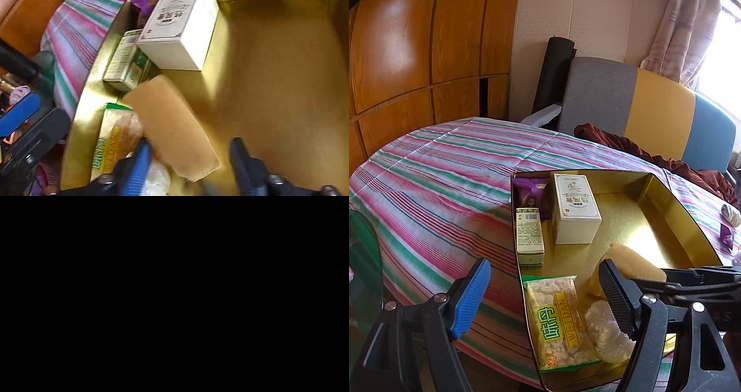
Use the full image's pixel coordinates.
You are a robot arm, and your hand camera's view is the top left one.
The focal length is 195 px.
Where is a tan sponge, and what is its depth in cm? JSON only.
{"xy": [172, 128], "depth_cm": 13.1}
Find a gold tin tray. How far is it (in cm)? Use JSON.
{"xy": [314, 71], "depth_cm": 15.3}
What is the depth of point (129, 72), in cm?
20.0
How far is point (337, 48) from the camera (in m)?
0.15
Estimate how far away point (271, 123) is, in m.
0.15
